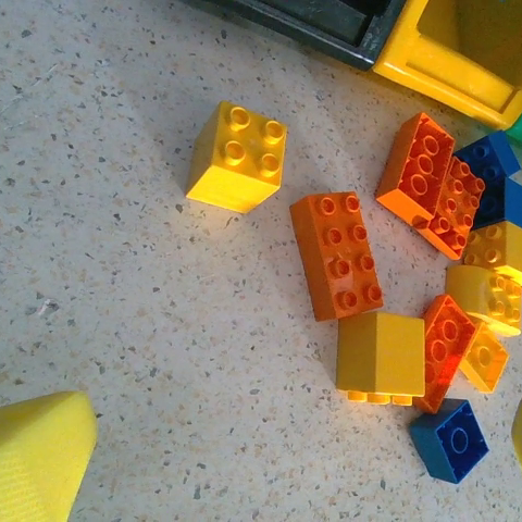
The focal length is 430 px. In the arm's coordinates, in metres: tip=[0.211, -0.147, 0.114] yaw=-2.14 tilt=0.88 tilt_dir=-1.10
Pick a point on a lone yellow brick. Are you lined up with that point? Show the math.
Lone yellow brick: at (236, 156)
Spot straight below the gripper: (175, 393)
Error right in the picture ≈ 0.006 m
Error up in the picture ≈ 0.094 m
Picture right, in the arm's axes = (cos(yaw), sin(yaw)) = (cos(-2.14), sin(-2.14)) = (-0.539, -0.842)
Picture up, in the arm's axes = (-sin(yaw), cos(yaw)) = (0.842, -0.539)
Move = error right · picture right + error up · picture up = 0.006 · (-0.539, -0.842) + 0.094 · (0.842, -0.539) = (0.076, -0.056) m
Target = tip + move = (0.211, -0.147) + (0.076, -0.056) = (0.287, -0.203) m
Distance to move = √(0.076² + (-0.056)²) = 0.094 m
Lined up (within 0.02 m)? 0.094 ≥ 0.02, so no
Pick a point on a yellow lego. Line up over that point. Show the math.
Yellow lego: at (381, 355)
Spot straight below the gripper: (175, 393)
Error right in the picture ≈ 0.086 m
Error up in the picture ≈ 0.017 m
Picture right, in the arm's axes = (cos(yaw), sin(yaw)) = (cos(-2.14), sin(-2.14)) = (-0.539, -0.842)
Picture up, in the arm's axes = (-sin(yaw), cos(yaw)) = (0.842, -0.539)
Move = error right · picture right + error up · picture up = 0.086 · (-0.539, -0.842) + 0.017 · (0.842, -0.539) = (-0.032, -0.082) m
Target = tip + move = (0.211, -0.147) + (-0.032, -0.082) = (0.179, -0.229) m
Distance to move = √((-0.032)² + (-0.082)²) = 0.088 m
Lined up before moving (within 0.02 m)? 0.088 ≥ 0.02, so no
